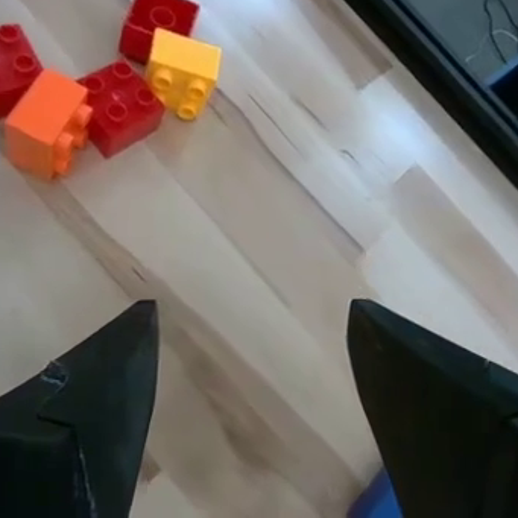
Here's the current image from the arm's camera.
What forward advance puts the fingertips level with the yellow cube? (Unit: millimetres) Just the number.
142
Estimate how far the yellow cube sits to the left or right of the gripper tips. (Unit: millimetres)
left 26
